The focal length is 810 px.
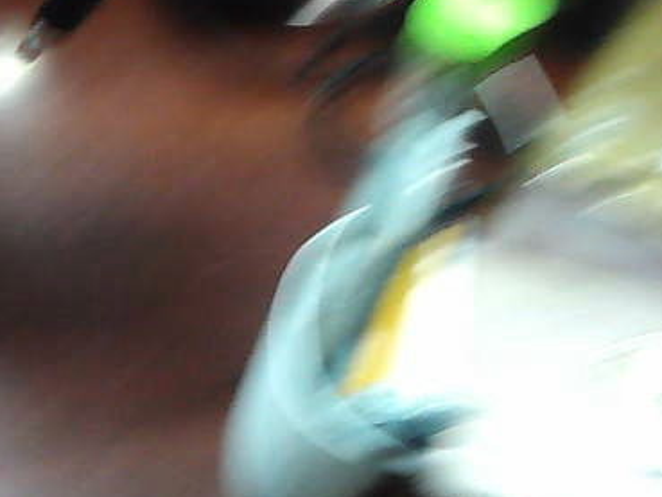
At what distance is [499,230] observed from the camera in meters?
0.387

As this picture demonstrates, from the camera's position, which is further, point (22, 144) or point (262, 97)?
point (262, 97)

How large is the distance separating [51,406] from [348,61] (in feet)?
0.874

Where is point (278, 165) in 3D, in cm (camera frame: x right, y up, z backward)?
(-2.8, 4.4, -43.0)

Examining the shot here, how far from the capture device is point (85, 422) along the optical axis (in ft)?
1.088

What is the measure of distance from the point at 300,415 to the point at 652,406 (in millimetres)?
118

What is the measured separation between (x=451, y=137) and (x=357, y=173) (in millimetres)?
177

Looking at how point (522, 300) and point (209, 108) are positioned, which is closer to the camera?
point (522, 300)

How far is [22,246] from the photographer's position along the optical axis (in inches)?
14.60

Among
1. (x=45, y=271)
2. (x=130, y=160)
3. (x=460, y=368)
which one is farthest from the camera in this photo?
(x=130, y=160)

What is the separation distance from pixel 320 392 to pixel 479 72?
0.223m

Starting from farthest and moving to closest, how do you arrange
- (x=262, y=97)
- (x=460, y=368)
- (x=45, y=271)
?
(x=262, y=97), (x=45, y=271), (x=460, y=368)

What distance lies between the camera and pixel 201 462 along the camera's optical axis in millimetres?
334

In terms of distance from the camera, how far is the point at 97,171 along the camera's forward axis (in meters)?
0.404

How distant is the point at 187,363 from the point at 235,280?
49 millimetres

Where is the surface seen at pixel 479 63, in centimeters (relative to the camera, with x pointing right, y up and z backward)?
(7.3, 9.1, -40.8)

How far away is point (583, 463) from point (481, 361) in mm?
43

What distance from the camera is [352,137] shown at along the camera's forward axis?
1.486 feet

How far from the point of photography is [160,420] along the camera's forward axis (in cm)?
33.9

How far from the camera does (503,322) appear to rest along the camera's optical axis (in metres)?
0.291

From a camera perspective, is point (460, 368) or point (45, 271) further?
point (45, 271)

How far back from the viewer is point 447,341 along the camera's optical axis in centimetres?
28.2

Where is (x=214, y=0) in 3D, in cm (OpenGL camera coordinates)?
(-6.8, 14.6, -47.0)
